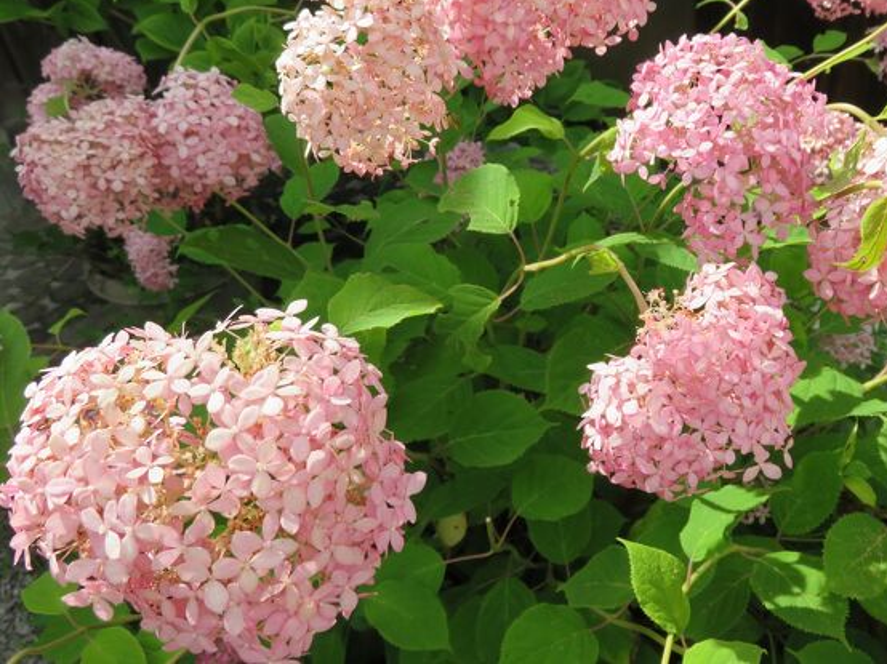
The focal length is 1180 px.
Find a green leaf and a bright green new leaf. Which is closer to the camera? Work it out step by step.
Green leaf: at (242, 252), depth ≈ 106.2 cm
Bright green new leaf: at (658, 586), depth ≈ 74.8 cm
Comparison: 74.8 < 106.2
Answer: bright green new leaf
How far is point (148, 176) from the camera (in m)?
1.06
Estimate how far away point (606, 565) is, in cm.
86.1
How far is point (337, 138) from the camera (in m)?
0.88
